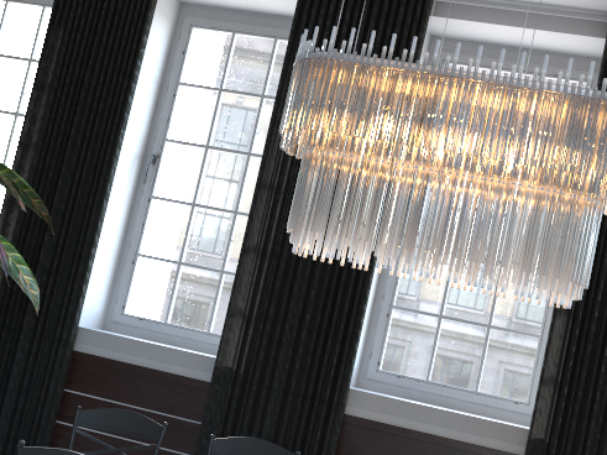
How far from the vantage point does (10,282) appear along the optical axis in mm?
6090

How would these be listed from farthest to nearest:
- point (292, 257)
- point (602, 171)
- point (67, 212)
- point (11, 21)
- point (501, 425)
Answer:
point (11, 21) > point (67, 212) > point (292, 257) > point (501, 425) > point (602, 171)

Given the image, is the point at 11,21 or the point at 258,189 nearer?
the point at 258,189

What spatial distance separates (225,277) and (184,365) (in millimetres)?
627

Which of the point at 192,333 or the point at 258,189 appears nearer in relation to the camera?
the point at 258,189

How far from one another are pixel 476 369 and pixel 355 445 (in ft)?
2.55

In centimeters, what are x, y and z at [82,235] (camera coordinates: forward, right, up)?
(601, -120, -4)

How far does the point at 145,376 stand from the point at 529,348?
80.3 inches

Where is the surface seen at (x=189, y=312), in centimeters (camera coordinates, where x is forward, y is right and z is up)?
(625, -64, -48)

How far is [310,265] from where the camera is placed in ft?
18.5

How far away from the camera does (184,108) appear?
6468mm

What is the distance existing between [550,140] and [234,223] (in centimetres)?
303

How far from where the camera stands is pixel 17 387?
598cm

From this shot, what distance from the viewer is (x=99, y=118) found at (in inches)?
241

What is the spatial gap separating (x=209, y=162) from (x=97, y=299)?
3.31 feet

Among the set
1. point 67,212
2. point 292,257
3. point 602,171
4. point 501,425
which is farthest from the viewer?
point 67,212

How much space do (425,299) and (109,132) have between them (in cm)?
196

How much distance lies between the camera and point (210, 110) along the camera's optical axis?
6419 millimetres

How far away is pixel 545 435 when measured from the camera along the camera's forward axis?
5.18m

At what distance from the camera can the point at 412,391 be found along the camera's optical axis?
579 centimetres

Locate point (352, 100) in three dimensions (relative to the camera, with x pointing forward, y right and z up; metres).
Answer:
(3.65, 0.17, 0.42)

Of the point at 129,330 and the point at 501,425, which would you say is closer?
the point at 501,425

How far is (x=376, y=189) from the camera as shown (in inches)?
143
